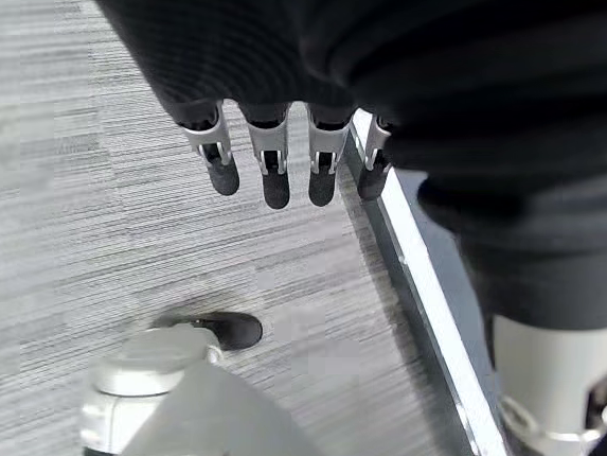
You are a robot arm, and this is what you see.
Please give distance of the spot at pixel (66, 91) from the spot at pixel (431, 162).
1. 1392 millimetres
2. 661 millimetres
2
what depth is the spot at pixel (102, 71) at
1. 1727 millimetres
2. 324 millimetres
3. 989 millimetres
4. 566 millimetres
4
Now find how far the spot at pixel (408, 215) is from the spot at pixel (102, 71).
1. 557 millimetres
2. 368 millimetres
1
Hey, which is nearer the camera, the spot at pixel (431, 162) or the spot at pixel (148, 163)?
1. the spot at pixel (431, 162)
2. the spot at pixel (148, 163)
1
Please tell me the depth of the spot at pixel (351, 454) as seen from the camera.
1. 717 millimetres
2. 1031 millimetres
3. 499 millimetres
3
